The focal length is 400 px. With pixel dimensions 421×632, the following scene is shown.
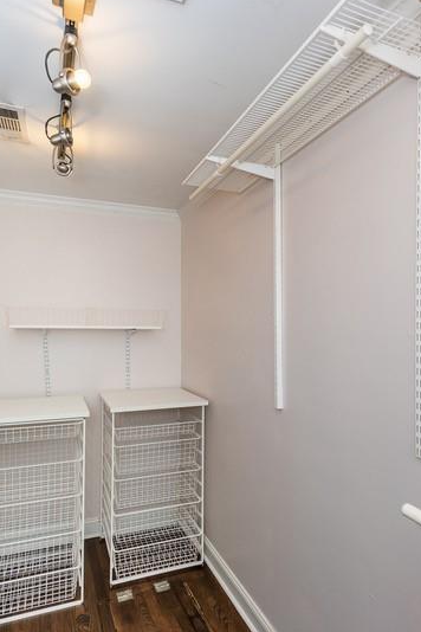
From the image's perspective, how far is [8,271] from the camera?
8.59ft

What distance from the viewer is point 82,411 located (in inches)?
85.0

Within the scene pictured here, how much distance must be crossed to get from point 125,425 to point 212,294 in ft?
3.85

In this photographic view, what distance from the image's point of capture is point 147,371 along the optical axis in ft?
9.70

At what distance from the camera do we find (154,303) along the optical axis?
9.84 feet

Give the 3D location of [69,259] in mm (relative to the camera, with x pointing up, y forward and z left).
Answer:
(389, 2778, 988)

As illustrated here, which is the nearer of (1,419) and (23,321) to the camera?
(1,419)

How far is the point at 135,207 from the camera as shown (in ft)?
9.61

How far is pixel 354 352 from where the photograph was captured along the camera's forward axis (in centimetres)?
132

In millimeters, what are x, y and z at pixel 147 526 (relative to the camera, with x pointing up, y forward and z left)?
(-1518, 2809, 458)

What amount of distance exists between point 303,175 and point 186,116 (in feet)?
1.88

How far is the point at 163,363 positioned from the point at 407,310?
212 centimetres

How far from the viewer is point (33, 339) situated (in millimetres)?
2650

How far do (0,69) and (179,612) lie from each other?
2.55 metres

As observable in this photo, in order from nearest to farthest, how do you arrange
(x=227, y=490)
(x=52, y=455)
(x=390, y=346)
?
(x=390, y=346) → (x=227, y=490) → (x=52, y=455)

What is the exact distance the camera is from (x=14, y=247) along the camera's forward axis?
2.64 meters

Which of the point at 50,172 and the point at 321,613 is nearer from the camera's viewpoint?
the point at 321,613

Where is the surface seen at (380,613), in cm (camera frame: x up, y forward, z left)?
(-91, 119, -52)

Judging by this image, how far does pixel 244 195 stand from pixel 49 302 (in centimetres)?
151

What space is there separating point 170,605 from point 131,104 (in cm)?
245

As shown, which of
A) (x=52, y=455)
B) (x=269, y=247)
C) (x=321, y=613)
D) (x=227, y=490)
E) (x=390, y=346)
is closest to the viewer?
(x=390, y=346)

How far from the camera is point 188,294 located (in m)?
2.91
